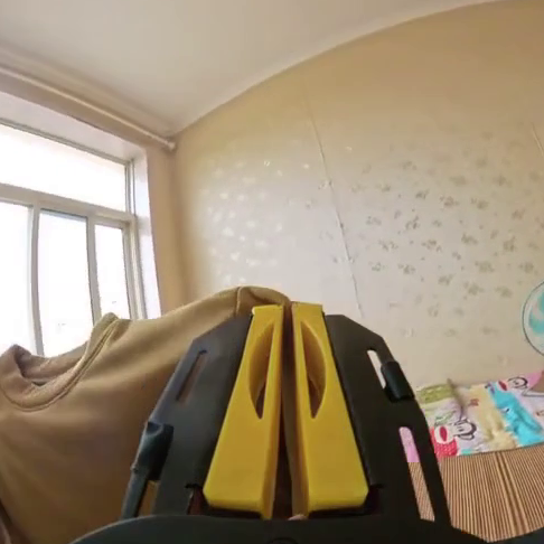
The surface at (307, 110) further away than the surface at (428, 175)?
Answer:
yes
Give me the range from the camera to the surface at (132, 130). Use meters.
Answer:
2.71m
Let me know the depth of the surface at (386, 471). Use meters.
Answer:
0.06m
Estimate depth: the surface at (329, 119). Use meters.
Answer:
2.22m
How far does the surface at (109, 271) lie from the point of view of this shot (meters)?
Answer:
2.39m
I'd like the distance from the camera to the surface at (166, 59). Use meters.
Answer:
2.30m
